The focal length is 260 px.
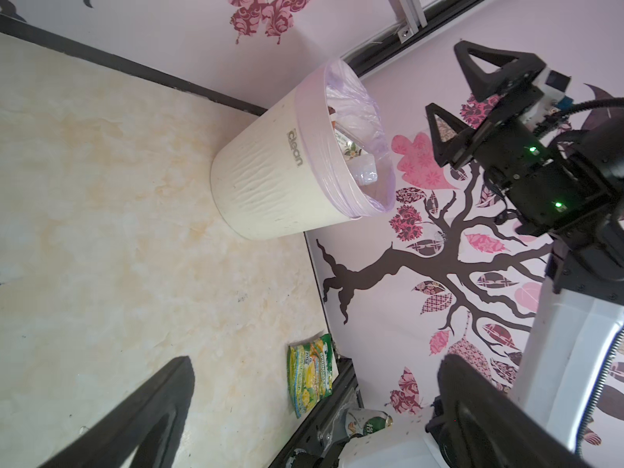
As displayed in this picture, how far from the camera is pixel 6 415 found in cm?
27.6

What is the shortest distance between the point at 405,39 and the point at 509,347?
2.251ft

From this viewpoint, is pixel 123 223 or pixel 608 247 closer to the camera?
pixel 608 247

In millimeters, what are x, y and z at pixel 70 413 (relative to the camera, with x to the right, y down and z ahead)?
(-278, 193, 313)

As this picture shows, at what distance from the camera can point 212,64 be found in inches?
21.64

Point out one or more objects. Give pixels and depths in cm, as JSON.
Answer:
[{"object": "bin", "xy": [259, 178], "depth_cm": 44.3}, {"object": "yellow-green snack bag", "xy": [310, 373], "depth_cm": 61.5}]

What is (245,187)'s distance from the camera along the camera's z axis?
468mm

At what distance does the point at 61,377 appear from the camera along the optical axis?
31.1cm

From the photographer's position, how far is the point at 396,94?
0.641 m

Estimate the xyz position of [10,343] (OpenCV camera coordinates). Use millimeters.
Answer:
(-320, 108, 286)

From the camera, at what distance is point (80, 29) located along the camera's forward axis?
0.394 m

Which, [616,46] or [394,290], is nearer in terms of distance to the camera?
[616,46]

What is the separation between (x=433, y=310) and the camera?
0.659 metres

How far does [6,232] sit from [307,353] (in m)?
0.531

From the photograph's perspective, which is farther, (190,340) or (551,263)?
(190,340)

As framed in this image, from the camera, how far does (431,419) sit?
0.382 metres

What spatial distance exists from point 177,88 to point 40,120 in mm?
245

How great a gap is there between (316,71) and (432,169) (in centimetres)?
37.3
